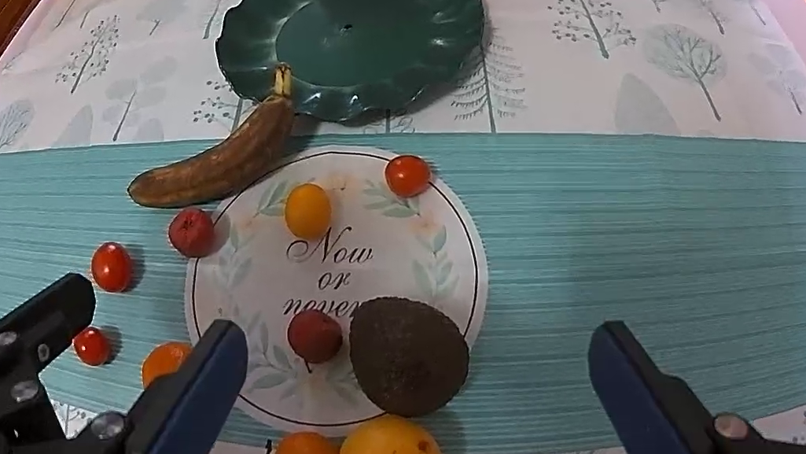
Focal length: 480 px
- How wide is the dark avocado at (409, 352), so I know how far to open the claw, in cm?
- Something like 6.1 centimeters.
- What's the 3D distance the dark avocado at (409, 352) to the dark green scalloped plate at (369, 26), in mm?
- Roughly 305 millimeters in a straight line.
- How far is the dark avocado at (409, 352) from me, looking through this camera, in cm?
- It's about 22.9 centimeters away.
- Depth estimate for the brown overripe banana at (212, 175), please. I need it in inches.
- 12.5 inches from the camera.
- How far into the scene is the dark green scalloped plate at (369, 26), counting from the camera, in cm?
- 42.3 centimeters from the camera.
